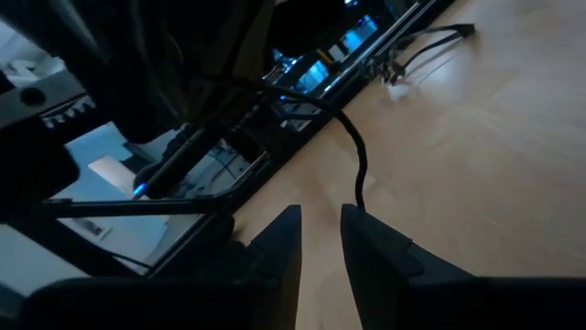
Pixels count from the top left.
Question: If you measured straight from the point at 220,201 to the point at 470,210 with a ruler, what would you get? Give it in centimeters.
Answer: 38.4

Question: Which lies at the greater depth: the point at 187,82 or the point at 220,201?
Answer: point at 220,201

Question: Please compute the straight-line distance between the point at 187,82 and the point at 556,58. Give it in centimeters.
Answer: 22.9

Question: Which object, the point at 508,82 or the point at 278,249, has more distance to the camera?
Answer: point at 508,82

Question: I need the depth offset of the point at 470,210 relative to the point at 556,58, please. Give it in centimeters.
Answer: -3.3

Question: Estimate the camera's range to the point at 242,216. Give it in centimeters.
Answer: 43.4

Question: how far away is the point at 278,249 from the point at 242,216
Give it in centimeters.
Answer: 37.5

